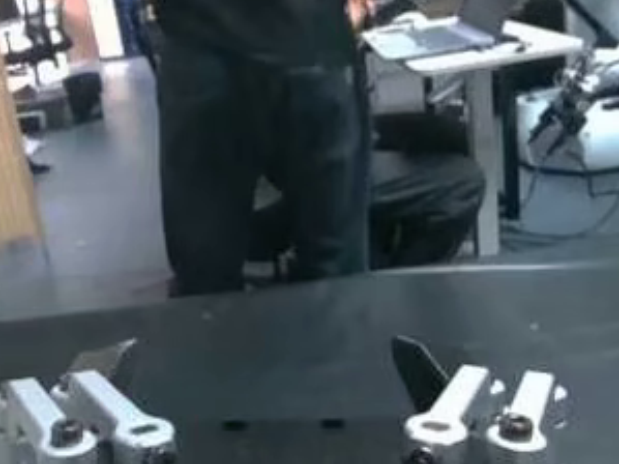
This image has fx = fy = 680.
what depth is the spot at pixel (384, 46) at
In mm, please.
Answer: 1646 millimeters.
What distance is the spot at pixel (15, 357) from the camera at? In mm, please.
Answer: 625 millimeters.
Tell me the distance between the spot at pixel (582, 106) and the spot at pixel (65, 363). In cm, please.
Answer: 167.5 centimeters.
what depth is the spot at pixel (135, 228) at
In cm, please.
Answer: 298.7 centimeters.
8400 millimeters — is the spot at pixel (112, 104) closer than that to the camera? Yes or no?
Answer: Yes.
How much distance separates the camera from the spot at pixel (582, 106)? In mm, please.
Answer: 1903 millimeters.
